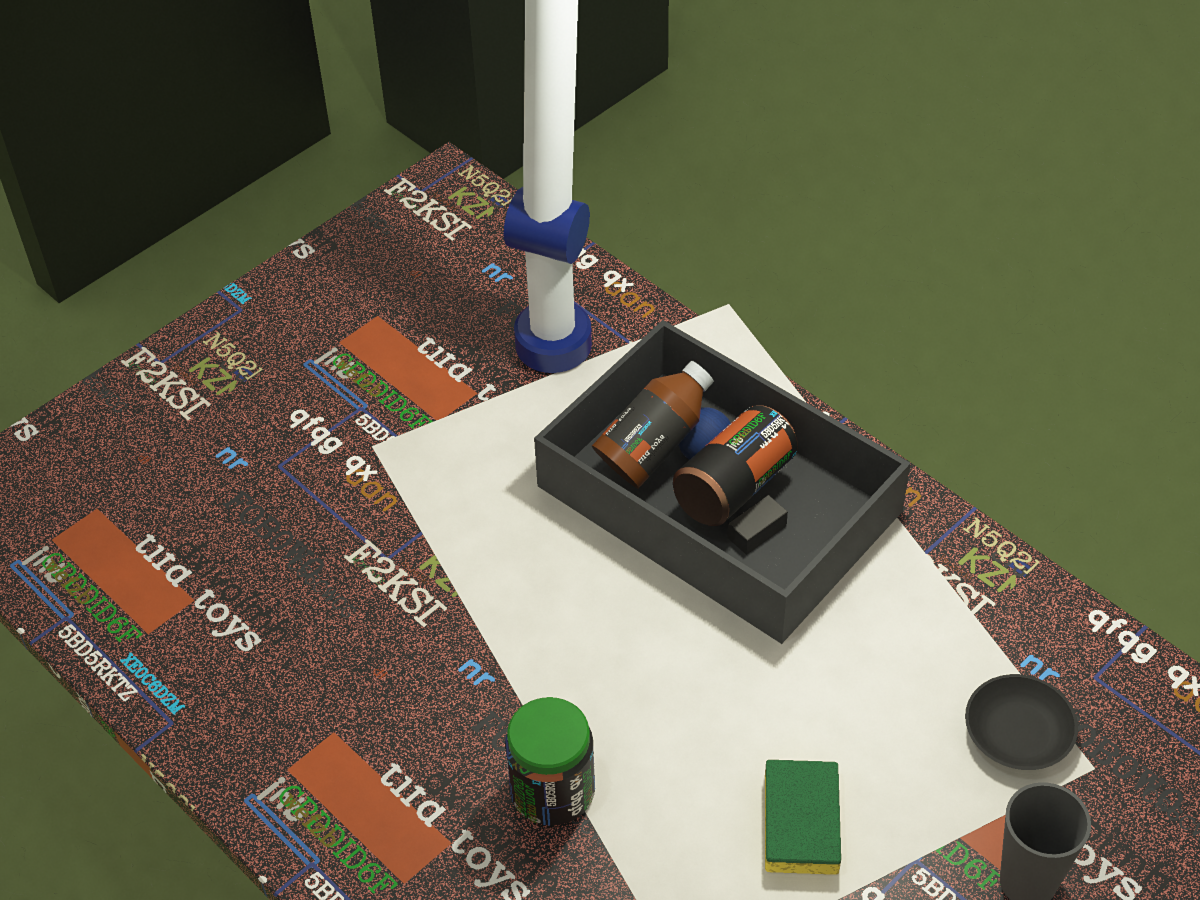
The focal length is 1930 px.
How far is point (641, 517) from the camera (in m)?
1.822
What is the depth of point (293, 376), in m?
2.022
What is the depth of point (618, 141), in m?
3.489
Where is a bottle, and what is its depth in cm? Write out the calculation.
Pixel: (654, 424)
Opposite edges: (613, 468), (703, 370)
Size in the image = √((703 - 613)² + (468 - 370)²) = 133 px
Physical size ≈ 13.1 cm
Distance = focal length × physical size / size in the image = 1930 × 13.1 / 133 = 190.1 cm
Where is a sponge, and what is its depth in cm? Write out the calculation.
Pixel: (802, 817)
Opposite edges: (803, 761), (803, 872)
Size in the image = 872 - 761 = 111 px
Physical size ≈ 9.9 cm
Distance = focal length × physical size / size in the image = 1930 × 9.9 / 111 = 172.1 cm
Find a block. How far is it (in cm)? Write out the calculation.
Pixel: (757, 524)
Opposite edges: (732, 542), (782, 507)
Size in the image = √((782 - 732)² + (542 - 507)²) = 61 px
Physical size ≈ 6.0 cm
Distance = focal length × physical size / size in the image = 1930 × 6.0 / 61 = 189.8 cm
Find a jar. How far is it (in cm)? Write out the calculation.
Pixel: (550, 761)
Opposite edges: (547, 697), (552, 824)
Size in the image = √((552 - 547)² + (824 - 697)²) = 127 px
Physical size ≈ 11.4 cm
Distance = focal length × physical size / size in the image = 1930 × 11.4 / 127 = 173.2 cm
